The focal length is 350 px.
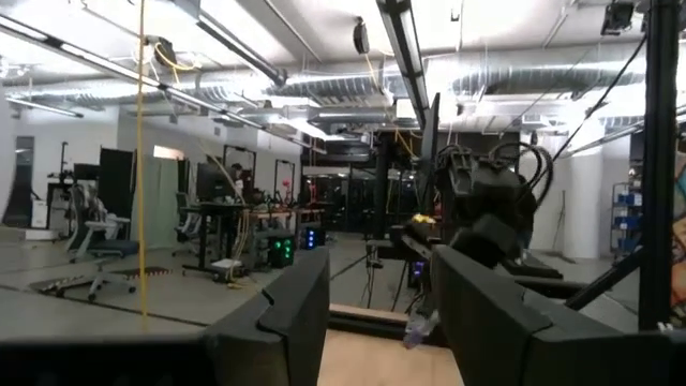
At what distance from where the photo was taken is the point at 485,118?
529.7 centimetres

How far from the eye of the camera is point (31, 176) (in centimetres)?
537.4

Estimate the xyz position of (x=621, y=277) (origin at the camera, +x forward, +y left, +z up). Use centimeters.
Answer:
(63.6, -51.1, -15.0)

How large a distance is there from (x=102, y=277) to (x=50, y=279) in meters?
0.518

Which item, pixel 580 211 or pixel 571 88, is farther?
pixel 580 211

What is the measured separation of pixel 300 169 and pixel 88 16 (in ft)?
11.043

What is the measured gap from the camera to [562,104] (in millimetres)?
4868

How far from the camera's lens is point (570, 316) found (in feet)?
0.205

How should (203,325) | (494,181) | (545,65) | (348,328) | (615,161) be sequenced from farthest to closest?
(615,161), (545,65), (203,325), (348,328), (494,181)

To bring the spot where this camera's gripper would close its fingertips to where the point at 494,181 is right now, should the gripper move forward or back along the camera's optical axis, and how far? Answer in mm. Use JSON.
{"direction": "forward", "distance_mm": 349}

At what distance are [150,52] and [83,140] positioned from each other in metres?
2.325

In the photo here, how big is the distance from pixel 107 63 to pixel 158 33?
0.863 metres

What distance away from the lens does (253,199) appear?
17.534 ft

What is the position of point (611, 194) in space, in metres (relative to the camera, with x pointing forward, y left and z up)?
(5.286, -4.092, 0.029)

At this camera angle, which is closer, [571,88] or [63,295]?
[63,295]

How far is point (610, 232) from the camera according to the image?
17.292 feet

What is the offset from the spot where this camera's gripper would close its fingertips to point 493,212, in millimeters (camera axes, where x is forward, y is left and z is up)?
(351, -187, -3)

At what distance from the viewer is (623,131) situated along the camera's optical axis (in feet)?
16.289

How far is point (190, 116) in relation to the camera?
5.776 metres

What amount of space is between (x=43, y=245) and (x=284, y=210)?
362.0cm

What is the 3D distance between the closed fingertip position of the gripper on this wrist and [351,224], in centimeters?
578.2

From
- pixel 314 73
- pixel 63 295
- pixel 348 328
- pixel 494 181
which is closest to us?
pixel 494 181

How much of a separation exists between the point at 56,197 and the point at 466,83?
6.230 meters

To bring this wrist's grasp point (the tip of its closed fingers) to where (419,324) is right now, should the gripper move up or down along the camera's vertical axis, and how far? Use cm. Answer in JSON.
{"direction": "down", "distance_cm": 26.7}

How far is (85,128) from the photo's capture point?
18.125 ft

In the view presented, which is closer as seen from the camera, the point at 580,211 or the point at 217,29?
the point at 217,29

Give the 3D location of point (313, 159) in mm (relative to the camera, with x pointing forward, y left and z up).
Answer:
(5957, 553, 638)
